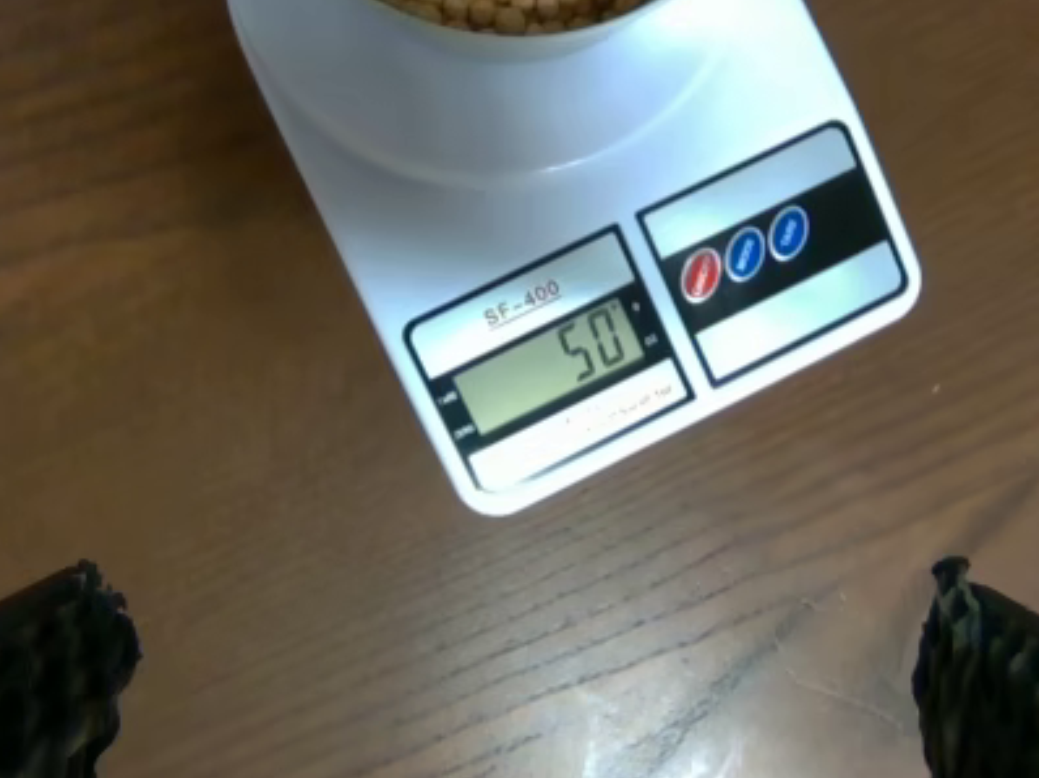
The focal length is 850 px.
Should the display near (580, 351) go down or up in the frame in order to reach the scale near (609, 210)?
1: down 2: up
2
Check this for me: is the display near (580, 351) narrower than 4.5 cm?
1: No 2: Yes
2
